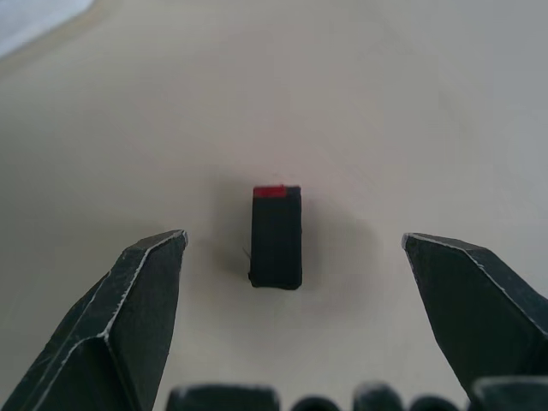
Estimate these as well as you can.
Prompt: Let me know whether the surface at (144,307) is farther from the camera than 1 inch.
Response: Yep

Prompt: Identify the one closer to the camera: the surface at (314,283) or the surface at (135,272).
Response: The surface at (135,272)

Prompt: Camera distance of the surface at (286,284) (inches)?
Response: 4.0 inches

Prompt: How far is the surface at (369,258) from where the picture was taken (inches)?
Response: 4.5 inches

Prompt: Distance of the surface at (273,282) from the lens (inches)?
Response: 4.0 inches

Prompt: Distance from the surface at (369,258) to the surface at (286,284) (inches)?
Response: 1.3 inches

